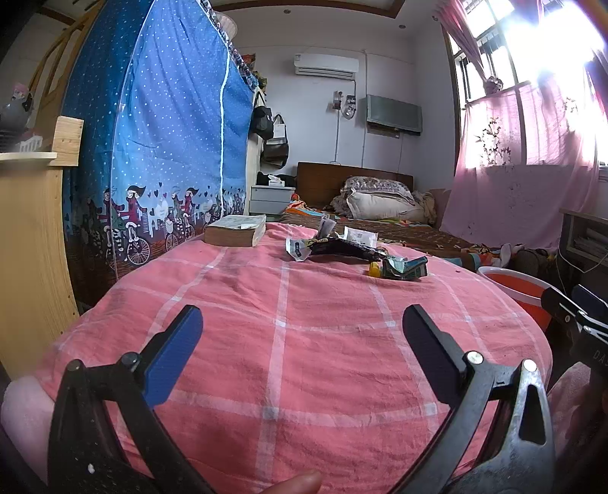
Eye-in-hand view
Input: Is the spot at (388, 177) or is the spot at (409, 309) the farther one from the camera?
Output: The spot at (388, 177).
Input: Is the spot at (229, 106) set back farther from the camera than the spot at (242, 248)?
Output: Yep.
Input: What is the depth value of the spot at (146, 251)?
Output: 0.69 m.
Input: Is the separation between the spot at (324, 208) and the camera under 1.2 m?
Output: Nope.
Input: What is the distance between the spot at (311, 201) and the spot at (146, 251), measured point to point?
Output: 2.08 m.
Input: does the camera sit more than 1.6 m from the spot at (311, 201)
Output: Yep.
